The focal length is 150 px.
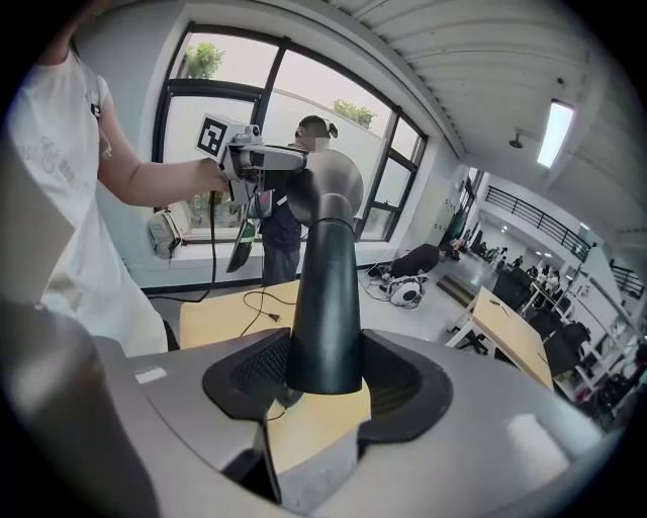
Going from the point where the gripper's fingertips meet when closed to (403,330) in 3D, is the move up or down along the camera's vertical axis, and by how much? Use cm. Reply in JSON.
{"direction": "down", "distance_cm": 82.8}

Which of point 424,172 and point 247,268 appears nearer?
point 247,268

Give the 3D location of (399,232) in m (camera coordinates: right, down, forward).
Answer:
(1.420, -0.455, 2.739)

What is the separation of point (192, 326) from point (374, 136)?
100.61 inches

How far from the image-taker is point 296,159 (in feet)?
0.660

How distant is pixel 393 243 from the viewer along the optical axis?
9.382 feet

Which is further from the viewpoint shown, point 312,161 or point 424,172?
point 424,172

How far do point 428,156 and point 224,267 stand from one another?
348.6cm

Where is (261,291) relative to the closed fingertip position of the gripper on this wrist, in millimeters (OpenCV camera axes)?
(-275, 105, 525)

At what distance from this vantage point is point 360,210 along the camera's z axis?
2318mm

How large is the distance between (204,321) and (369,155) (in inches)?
94.24

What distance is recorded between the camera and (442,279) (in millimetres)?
2764

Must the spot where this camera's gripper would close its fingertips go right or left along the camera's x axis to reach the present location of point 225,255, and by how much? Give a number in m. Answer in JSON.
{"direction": "left", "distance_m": 1.007}

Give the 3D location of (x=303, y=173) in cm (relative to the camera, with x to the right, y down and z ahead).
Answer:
(-3.3, -12.6, 21.6)

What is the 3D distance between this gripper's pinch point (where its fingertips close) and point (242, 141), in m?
0.278

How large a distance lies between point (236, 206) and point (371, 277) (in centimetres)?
214.8

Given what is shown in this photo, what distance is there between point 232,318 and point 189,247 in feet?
4.535

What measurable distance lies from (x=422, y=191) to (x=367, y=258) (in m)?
1.537

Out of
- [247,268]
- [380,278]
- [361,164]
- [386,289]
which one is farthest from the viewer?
[380,278]

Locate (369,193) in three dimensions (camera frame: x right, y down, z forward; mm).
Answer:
(671, -952, 2195)

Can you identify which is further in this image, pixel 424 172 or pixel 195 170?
pixel 424 172

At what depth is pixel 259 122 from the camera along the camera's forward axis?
1.060m

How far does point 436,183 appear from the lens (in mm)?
2074

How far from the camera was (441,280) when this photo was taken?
9.025ft

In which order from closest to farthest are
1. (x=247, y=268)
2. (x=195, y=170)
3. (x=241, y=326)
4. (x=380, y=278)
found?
(x=195, y=170) < (x=241, y=326) < (x=247, y=268) < (x=380, y=278)

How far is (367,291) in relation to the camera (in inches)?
81.73

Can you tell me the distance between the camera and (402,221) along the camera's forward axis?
2.664 meters
